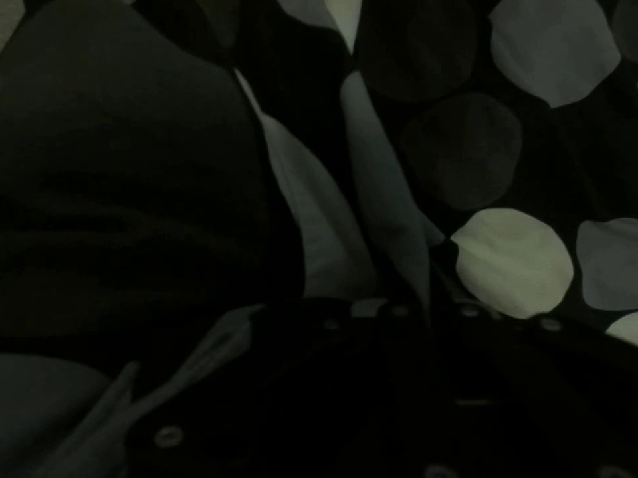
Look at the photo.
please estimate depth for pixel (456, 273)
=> 31.8cm
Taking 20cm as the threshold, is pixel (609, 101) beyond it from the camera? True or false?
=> True
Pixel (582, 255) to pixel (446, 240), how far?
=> 10.1cm
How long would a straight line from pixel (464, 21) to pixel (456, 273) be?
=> 15.8cm
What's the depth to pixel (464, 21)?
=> 30.1cm
